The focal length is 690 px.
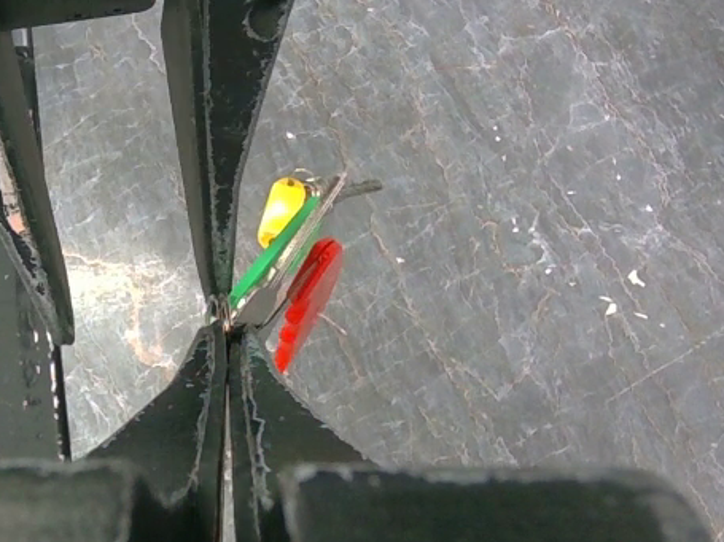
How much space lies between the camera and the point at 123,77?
43.5cm

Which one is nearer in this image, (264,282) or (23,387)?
(264,282)

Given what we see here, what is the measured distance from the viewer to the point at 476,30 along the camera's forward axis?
1.559ft

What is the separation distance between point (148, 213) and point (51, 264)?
0.286m

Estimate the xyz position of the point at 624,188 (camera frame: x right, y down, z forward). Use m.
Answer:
(0.160, -0.052, 0.462)

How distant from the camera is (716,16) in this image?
0.500 m

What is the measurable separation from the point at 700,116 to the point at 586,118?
72 millimetres

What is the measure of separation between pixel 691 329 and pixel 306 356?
0.229m

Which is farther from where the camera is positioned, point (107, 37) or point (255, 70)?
point (107, 37)

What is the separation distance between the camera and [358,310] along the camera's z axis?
16.59 inches

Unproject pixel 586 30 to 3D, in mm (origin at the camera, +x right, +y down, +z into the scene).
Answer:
(145, -159, 485)

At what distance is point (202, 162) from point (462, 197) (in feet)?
1.063

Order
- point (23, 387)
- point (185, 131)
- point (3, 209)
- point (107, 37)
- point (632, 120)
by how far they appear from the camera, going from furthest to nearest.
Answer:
point (632, 120) > point (107, 37) > point (23, 387) > point (185, 131) > point (3, 209)

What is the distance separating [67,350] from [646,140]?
385mm

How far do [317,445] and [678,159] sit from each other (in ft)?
1.464

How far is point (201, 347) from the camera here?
0.125 m

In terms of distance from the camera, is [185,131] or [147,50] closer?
[185,131]

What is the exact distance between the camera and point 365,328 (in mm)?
419

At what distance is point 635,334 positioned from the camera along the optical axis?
442 millimetres

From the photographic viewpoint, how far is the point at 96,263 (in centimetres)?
40.5

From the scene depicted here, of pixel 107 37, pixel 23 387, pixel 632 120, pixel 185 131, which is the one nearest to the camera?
pixel 185 131

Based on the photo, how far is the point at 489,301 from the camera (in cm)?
43.4

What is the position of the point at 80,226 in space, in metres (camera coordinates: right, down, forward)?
(-0.176, -0.028, 0.408)
